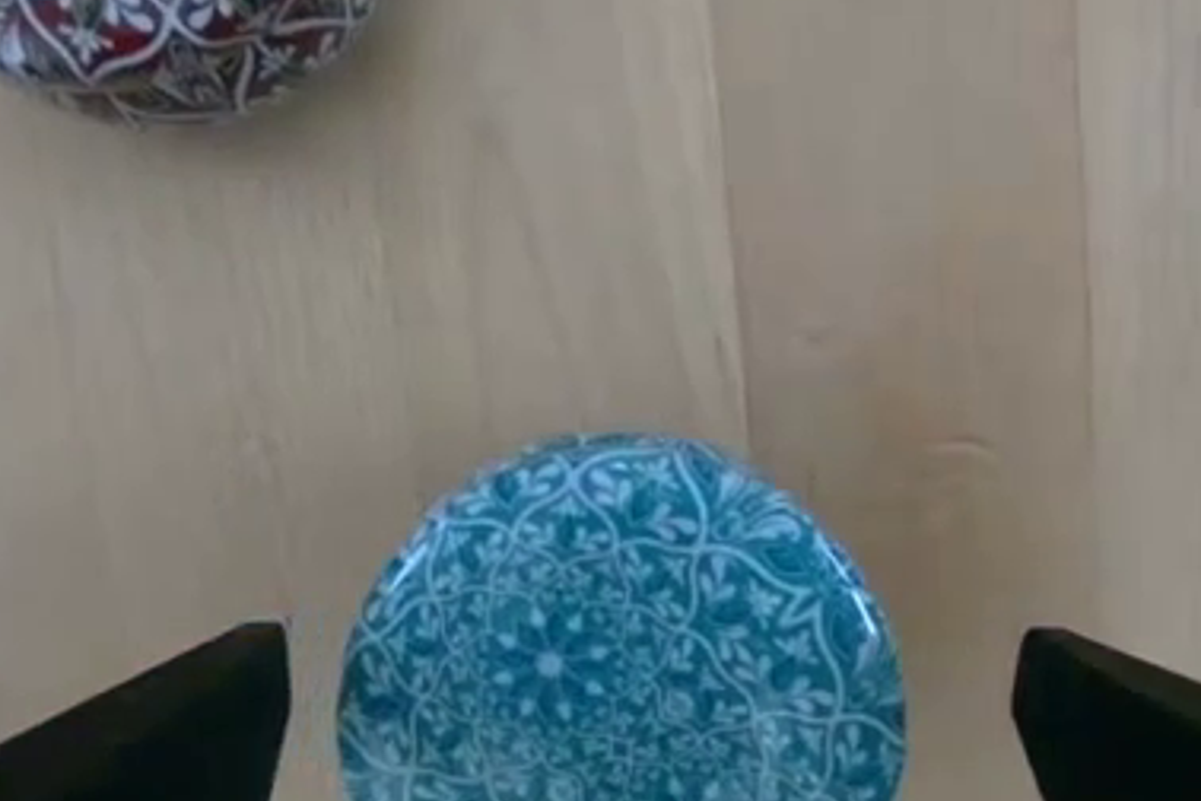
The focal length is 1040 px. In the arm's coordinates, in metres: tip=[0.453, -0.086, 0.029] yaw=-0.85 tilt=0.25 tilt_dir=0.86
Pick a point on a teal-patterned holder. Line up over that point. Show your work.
Teal-patterned holder: at (621, 710)
Spot straight below the gripper: (667, 673)
Error right in the picture ≈ -0.005 m
Error up in the picture ≈ -0.003 m
Picture right, in the arm's axes = (cos(yaw), sin(yaw)) = (cos(-0.85), sin(-0.85)) = (0.660, -0.751)
Picture up, in the arm's axes = (-sin(yaw), cos(yaw)) = (0.751, 0.660)
Move = error right × picture right + error up × picture up = -0.005 × (0.660, -0.751) + (-0.003) × (0.751, 0.660) = (-0.006, 0.002) m
Goal = tip + move = (0.453, -0.086) + (-0.006, 0.002) = (0.447, -0.084) m
Distance to move = √((-0.006)² + 0.002²) = 0.006 m
Lined up before the move (within 0.02 m)? 0.006 < 0.02, so yes
